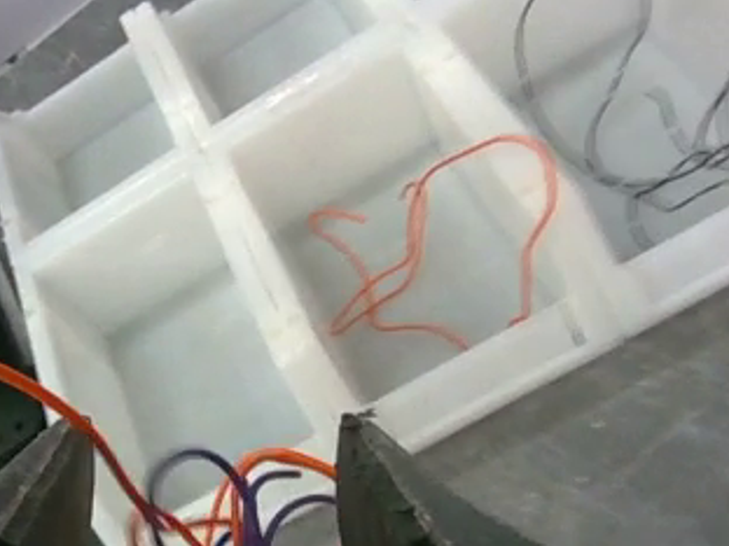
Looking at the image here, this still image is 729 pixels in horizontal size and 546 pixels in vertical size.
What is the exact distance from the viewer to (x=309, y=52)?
0.588 m

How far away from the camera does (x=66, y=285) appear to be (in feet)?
1.567

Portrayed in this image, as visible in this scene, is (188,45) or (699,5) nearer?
(699,5)

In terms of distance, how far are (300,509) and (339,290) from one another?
0.120m

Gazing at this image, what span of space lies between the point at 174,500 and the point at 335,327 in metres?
0.121

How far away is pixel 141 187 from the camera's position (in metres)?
0.465

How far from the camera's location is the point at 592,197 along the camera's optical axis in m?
0.470

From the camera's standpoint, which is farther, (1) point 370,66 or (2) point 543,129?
(2) point 543,129

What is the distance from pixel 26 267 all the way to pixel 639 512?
31.6 cm

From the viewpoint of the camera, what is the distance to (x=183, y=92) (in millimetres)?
494

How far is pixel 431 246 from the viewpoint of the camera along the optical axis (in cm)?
48.5

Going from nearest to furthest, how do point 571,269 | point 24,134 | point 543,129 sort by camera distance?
point 571,269, point 543,129, point 24,134

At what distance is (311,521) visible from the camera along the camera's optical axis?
428 mm

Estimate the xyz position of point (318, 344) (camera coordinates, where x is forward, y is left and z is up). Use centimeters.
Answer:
(38.5, 2.0, -3.0)

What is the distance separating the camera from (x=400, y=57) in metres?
0.459

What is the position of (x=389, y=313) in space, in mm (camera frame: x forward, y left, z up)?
(471, -11, -21)

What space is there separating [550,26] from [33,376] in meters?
0.348

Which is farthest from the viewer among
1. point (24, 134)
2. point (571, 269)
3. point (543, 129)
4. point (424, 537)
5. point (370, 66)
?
point (24, 134)

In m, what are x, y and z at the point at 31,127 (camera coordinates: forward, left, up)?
(0.586, 0.220, 0.097)

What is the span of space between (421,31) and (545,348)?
16.8cm

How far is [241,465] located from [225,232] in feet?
0.362

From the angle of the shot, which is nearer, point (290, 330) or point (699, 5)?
point (290, 330)

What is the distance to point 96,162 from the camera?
607 mm
